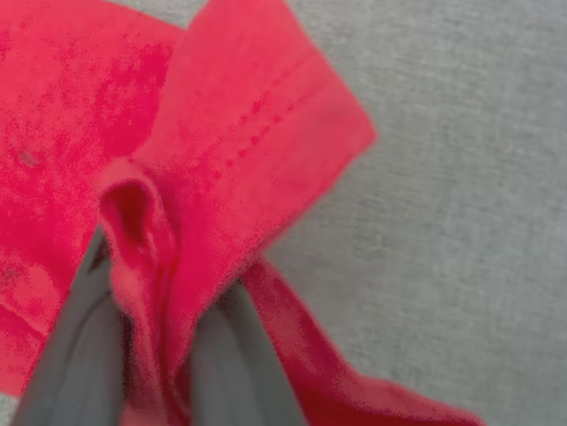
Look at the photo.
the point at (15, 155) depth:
15.3 cm
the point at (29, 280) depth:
15.3 cm
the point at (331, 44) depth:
16.6 cm
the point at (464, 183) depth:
17.2 cm
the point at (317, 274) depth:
16.8 cm
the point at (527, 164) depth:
17.4 cm
